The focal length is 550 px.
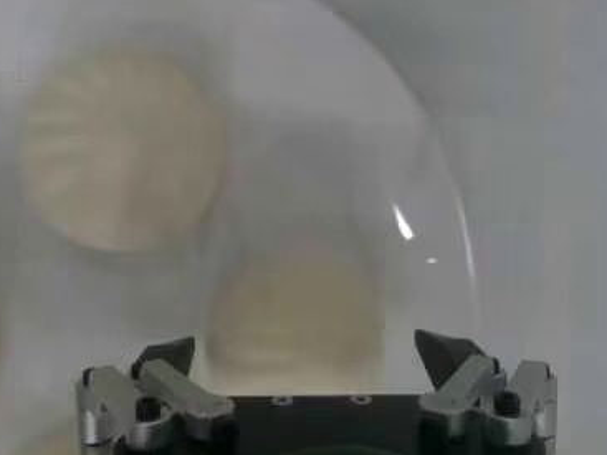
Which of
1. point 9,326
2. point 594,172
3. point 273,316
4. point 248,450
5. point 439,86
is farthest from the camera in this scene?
point 594,172

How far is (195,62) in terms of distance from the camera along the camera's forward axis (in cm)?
22.5

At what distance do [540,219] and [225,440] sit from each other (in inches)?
9.20

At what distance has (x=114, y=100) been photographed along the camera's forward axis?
0.715 ft

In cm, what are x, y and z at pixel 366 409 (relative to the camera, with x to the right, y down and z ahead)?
(1.8, 5.4, 16.2)

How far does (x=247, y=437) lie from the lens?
5.82 inches

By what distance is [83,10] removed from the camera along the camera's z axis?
0.203m

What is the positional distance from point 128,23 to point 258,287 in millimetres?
123

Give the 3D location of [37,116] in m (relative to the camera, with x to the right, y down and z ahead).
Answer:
(-0.104, -0.043, 0.207)

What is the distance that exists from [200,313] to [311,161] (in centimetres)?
8.4

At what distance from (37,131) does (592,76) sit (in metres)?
0.304

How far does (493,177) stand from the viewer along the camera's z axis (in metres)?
0.300

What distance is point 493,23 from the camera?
0.979 ft

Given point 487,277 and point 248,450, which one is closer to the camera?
point 248,450

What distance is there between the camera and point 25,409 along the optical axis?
0.694 ft

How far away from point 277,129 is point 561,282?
19.3cm

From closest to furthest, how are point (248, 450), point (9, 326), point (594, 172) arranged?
point (248, 450), point (9, 326), point (594, 172)

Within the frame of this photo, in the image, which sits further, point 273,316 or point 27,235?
point 273,316

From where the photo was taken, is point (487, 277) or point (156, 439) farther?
point (487, 277)

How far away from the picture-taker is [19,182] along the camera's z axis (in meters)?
0.207

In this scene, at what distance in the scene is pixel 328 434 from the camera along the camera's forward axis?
0.492ft

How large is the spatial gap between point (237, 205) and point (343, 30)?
89mm

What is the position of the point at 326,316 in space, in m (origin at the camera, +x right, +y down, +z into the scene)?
(0.011, 0.042, 0.258)
